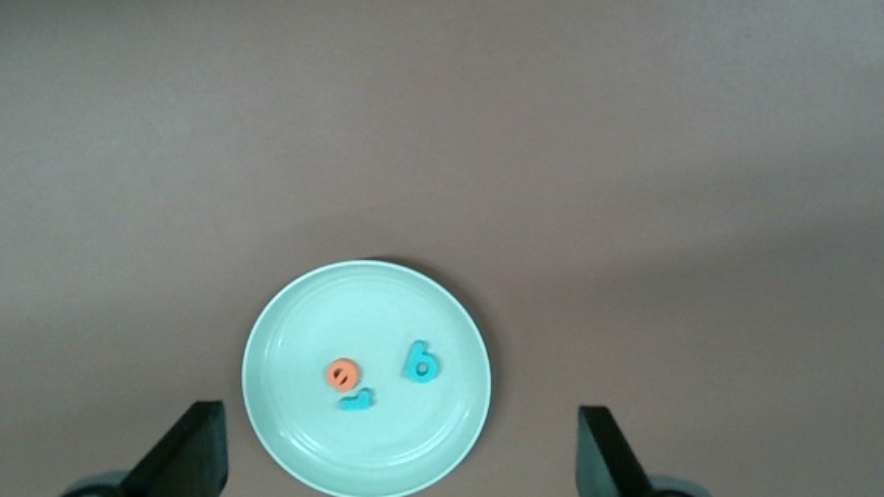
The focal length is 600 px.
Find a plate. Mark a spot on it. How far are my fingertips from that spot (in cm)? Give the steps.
Where the fingertips would meet: at (407, 418), depth ≈ 16.4 cm
Plate: at (378, 437), depth ≈ 50.3 cm
Ahead = object depth - fingertip depth = 50.3 - 16.4 = 33.9 cm
Right of the fingertips ≈ -4.7 cm
Down from the fingertips ≈ 14.0 cm
Straight-line distance = sqrt(ahead^2 + right^2 + down^2) = sqrt(33.9^2 + (-4.7)^2 + 14.0^2) = 37.0 cm
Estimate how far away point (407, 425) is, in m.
0.50
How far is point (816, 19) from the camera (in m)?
0.46
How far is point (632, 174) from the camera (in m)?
0.48
